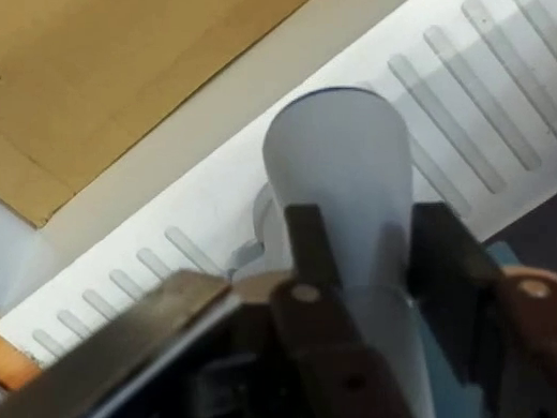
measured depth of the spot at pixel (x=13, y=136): 44.7cm.
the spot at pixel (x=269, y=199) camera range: 35.6cm.
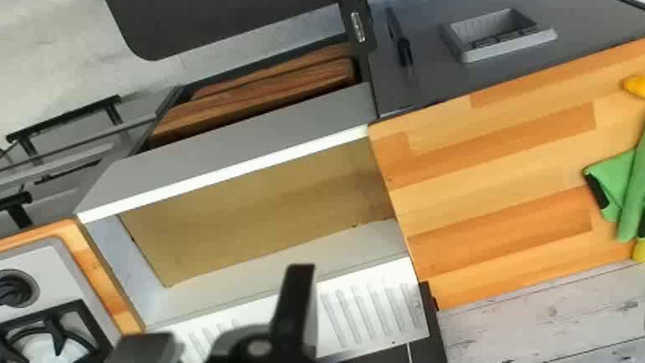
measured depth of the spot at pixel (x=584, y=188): 61.5cm.
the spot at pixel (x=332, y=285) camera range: 70.2cm.
